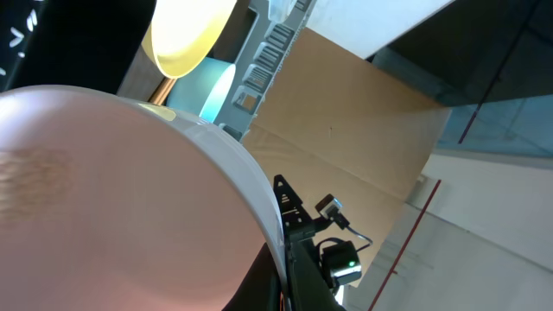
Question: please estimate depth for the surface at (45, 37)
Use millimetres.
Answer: 136 mm.

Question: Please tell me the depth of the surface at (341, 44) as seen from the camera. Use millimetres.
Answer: 1031 mm.

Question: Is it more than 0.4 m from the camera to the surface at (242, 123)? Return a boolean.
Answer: True

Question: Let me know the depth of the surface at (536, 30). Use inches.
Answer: 40.2 in.

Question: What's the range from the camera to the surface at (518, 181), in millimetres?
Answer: 1822 mm.

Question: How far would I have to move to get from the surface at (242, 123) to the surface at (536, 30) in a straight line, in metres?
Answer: 1.216 m.

